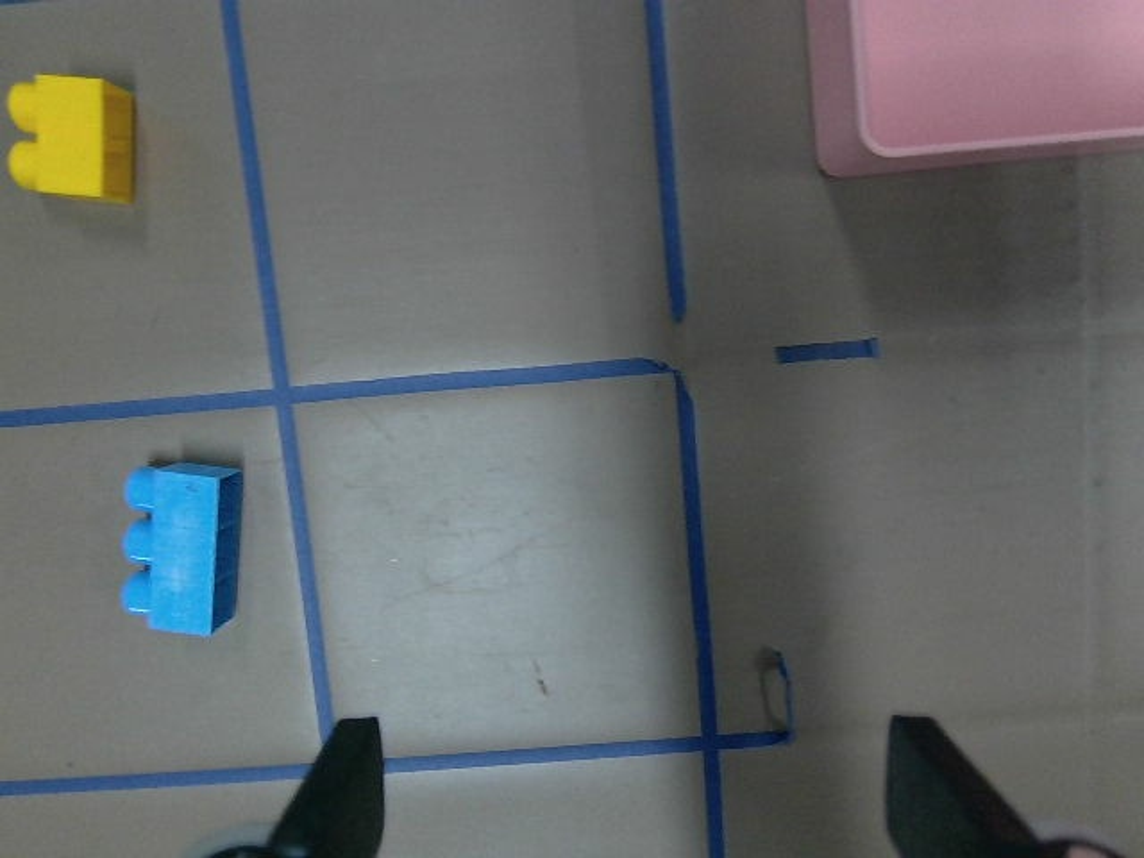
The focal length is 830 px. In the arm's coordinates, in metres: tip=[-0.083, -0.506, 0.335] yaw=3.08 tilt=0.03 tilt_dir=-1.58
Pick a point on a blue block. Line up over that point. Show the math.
Blue block: pixel (185, 544)
Spot straight below the gripper: (603, 481)
Gap right in the picture: about -0.242 m
Gap up in the picture: about -0.028 m
Picture right, in the arm's axes = (cos(yaw), sin(yaw)) = (cos(3.08), sin(3.08)) = (-0.998, 0.062)
Picture up, in the arm's axes = (-sin(yaw), cos(yaw)) = (-0.062, -0.998)
Move = gap right * picture right + gap up * picture up = -0.242 * (-0.998, 0.062) + (-0.028) * (-0.062, -0.998) = (0.243, 0.013) m
Goal = tip + move = (-0.083, -0.506) + (0.243, 0.013) = (0.160, -0.493) m
Distance to move = sqrt(0.243^2 + 0.013^2) = 0.243 m
Lined up before the move (within 0.02 m)? 0.243 >= 0.02, so no
